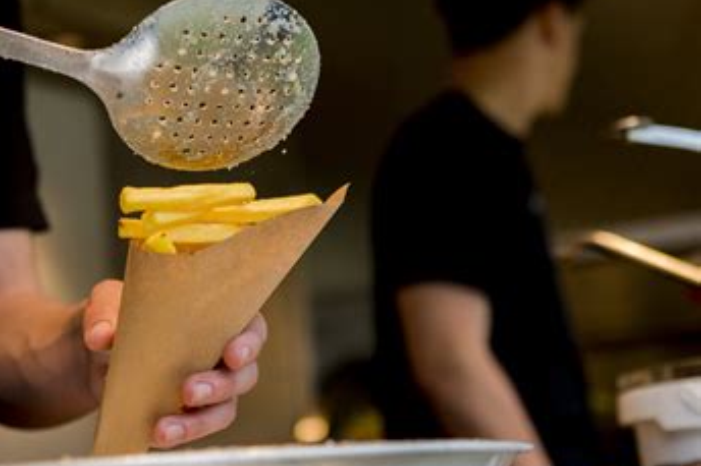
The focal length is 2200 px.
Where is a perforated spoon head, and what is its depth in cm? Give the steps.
Location: (210, 80)
Edges: (109, 108), (316, 47)
Size in pixels = √((316 - 109)² + (108 - 47)²) = 216 px
True size ≈ 13.8 cm
Depth = focal length · true size / size in pixels = 2200 · 13.8 / 216 = 140.6 cm
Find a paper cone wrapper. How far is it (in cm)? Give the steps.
Location: (192, 318)
Edges: (94, 452), (347, 186)
Size in pixels = √((347 - 94)² + (452 - 186)²) = 367 px
True size ≈ 21.4 cm
Depth = focal length · true size / size in pixels = 2200 · 21.4 / 367 = 128.3 cm
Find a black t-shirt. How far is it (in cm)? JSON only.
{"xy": [483, 251], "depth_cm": 252.7}
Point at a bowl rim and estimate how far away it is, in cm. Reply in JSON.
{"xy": [143, 464], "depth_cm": 109.2}
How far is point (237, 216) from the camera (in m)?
1.289
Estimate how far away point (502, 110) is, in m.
2.679
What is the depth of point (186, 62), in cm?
139.8
